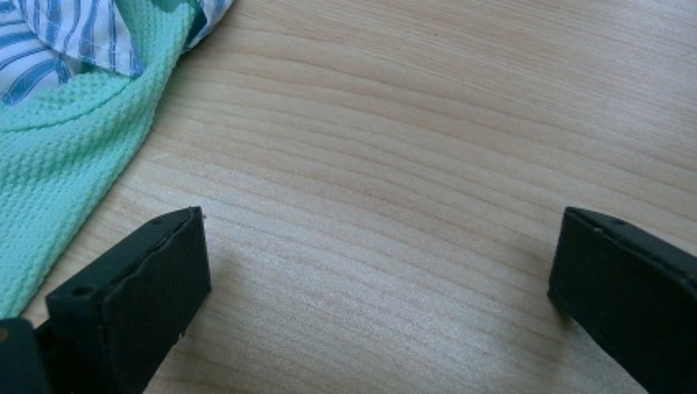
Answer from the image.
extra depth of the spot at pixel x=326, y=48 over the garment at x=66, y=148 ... 0.030 m
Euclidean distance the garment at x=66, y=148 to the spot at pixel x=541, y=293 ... 0.142 m
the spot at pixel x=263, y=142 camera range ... 0.116 m
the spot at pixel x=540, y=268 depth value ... 0.097 m
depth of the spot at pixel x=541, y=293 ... 0.094 m
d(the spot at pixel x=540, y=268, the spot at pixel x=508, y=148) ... 0.039 m
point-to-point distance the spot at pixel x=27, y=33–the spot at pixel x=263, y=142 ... 0.088 m
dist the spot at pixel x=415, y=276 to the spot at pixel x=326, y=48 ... 0.091 m
